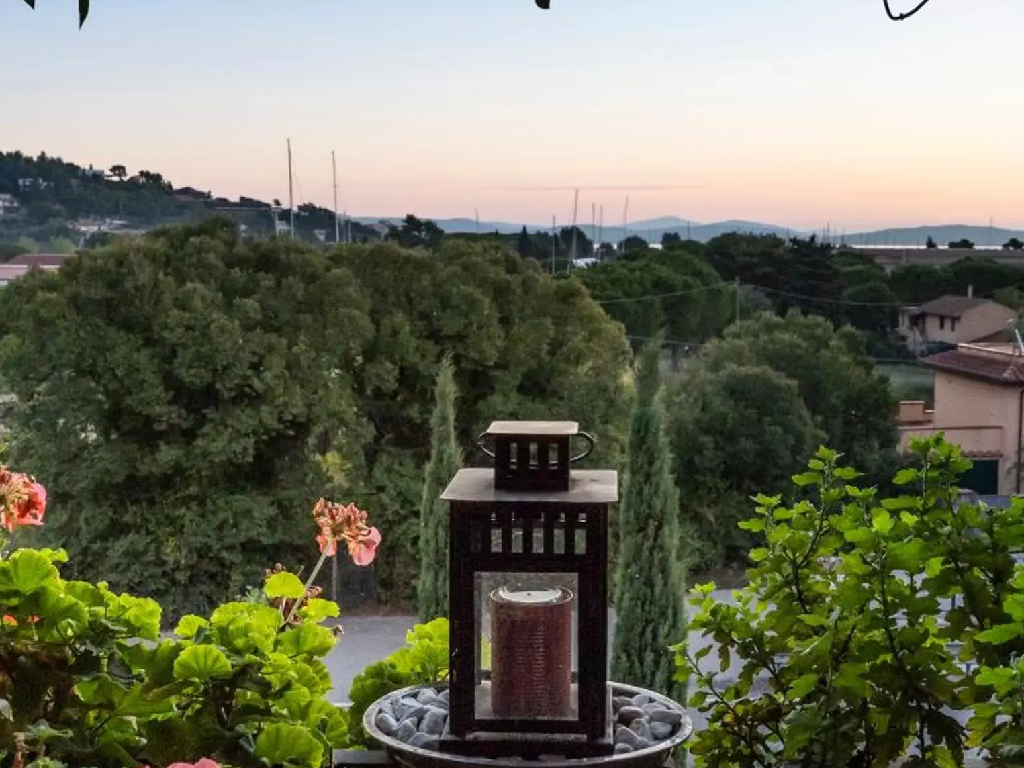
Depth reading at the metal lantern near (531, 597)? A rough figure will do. Around 5 feet
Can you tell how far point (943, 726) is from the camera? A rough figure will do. Around 5 feet
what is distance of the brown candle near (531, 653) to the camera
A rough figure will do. Around 5 feet
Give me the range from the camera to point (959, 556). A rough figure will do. Around 5 feet
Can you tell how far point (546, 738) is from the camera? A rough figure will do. Around 5 feet
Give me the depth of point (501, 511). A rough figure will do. Around 5 feet
